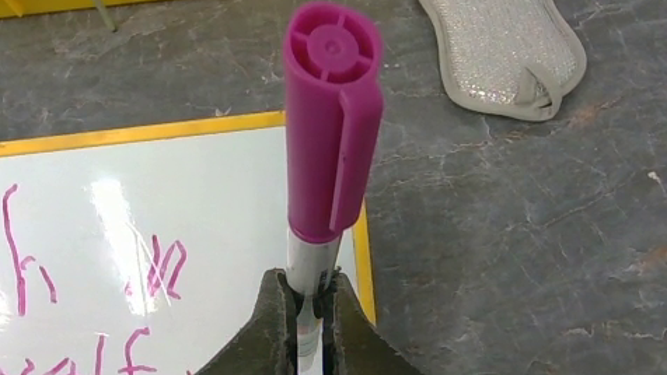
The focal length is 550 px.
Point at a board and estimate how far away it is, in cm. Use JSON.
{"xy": [102, 258], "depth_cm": 22.1}
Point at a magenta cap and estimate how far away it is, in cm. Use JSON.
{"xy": [332, 44], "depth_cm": 6.5}
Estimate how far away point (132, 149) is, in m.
0.21
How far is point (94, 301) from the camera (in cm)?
22.6
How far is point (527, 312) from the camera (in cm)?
30.3
